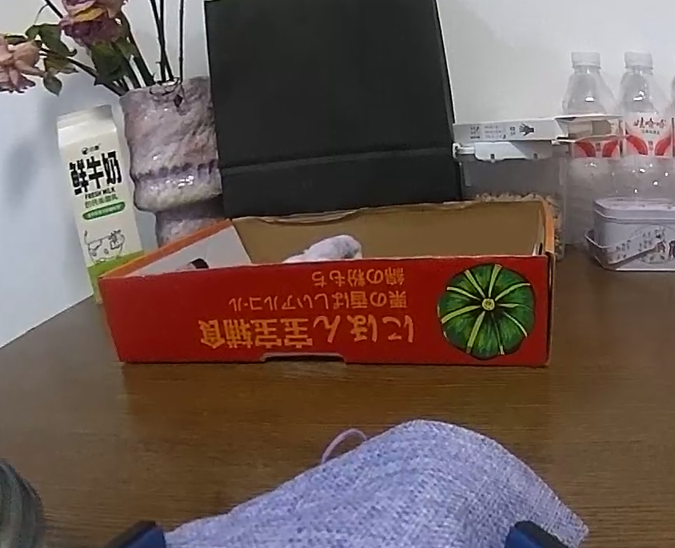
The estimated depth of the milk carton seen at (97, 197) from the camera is 25.8 inches.
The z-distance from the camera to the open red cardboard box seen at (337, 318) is 15.0 inches.
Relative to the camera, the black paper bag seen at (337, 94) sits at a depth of 23.7 inches.
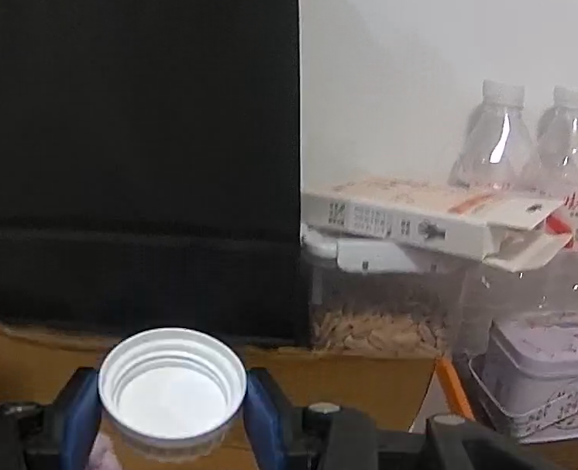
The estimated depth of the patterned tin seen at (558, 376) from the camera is 13.3 inches.
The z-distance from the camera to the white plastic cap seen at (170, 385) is 5.3 inches.
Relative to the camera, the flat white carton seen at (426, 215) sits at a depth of 12.8 inches.
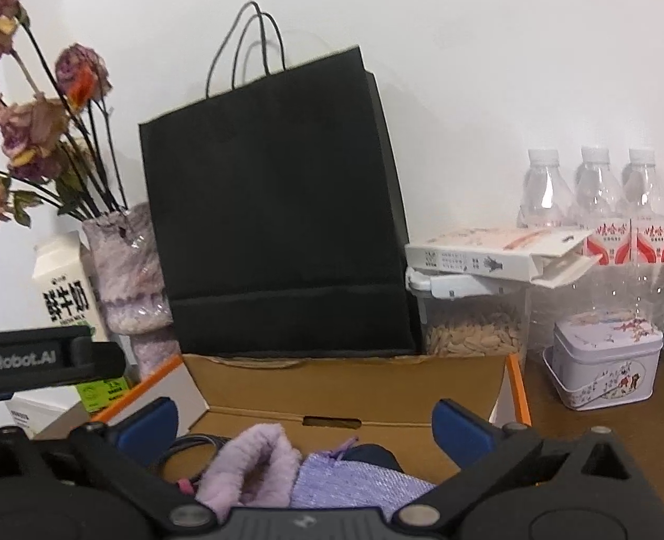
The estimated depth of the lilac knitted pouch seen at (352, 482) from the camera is 8.4 inches.
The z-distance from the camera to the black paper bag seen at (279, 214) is 13.5 inches.
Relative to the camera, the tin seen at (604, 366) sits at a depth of 10.7 inches.
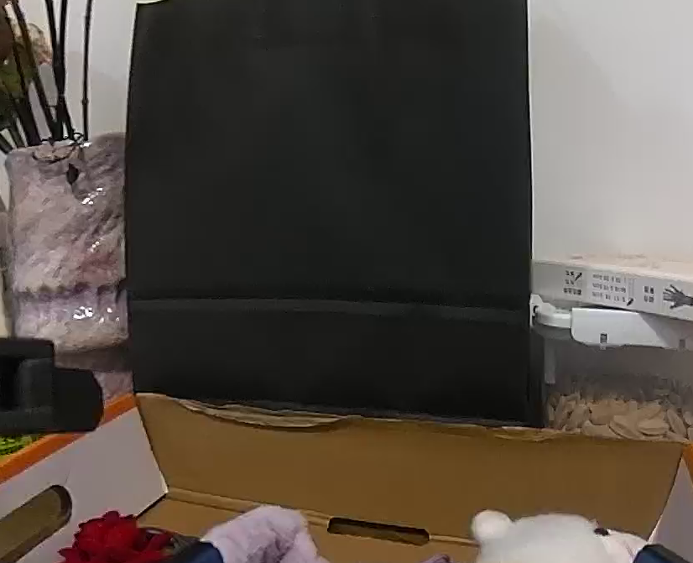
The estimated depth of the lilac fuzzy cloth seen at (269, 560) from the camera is 8.9 inches.
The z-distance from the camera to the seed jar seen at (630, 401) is 12.6 inches.
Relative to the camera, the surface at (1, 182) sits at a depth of 17.0 inches.
